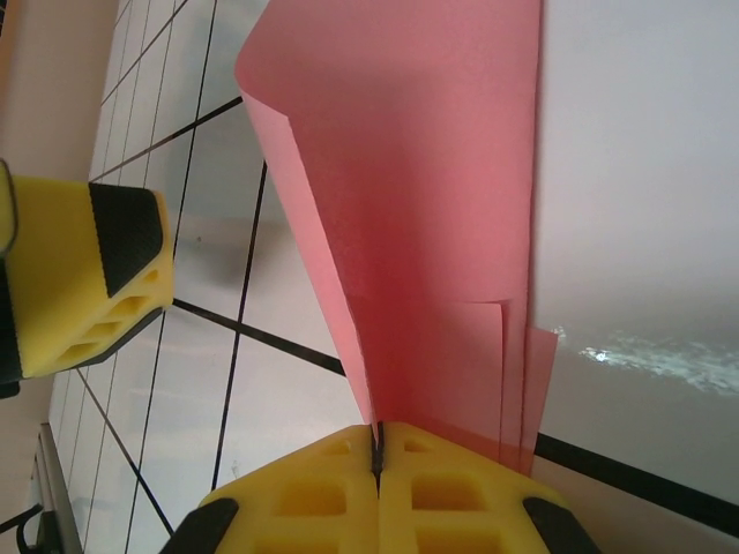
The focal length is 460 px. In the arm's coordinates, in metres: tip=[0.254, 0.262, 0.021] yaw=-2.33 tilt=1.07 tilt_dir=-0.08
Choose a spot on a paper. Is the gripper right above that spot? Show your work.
Paper: pixel (427, 196)
Going straight down, the gripper lands at: (418, 447)
Error right in the picture ≈ 0.012 m
Error up in the picture ≈ 0.054 m
Picture right, in the arm's axes = (cos(yaw), sin(yaw)) = (cos(-2.33), sin(-2.33)) = (-0.688, -0.725)
Picture up, in the arm's axes = (-sin(yaw), cos(yaw)) = (0.725, -0.688)
Move = error right × picture right + error up × picture up = 0.012 × (-0.688, -0.725) + 0.054 × (0.725, -0.688) = (0.031, -0.046) m
Goal = tip + move = (0.254, 0.262) + (0.031, -0.046) = (0.285, 0.216) m
Length of the move = √(0.031² + (-0.046)²) = 0.055 m
Lined up (within 0.02 m)? 0.055 ≥ 0.02, so no
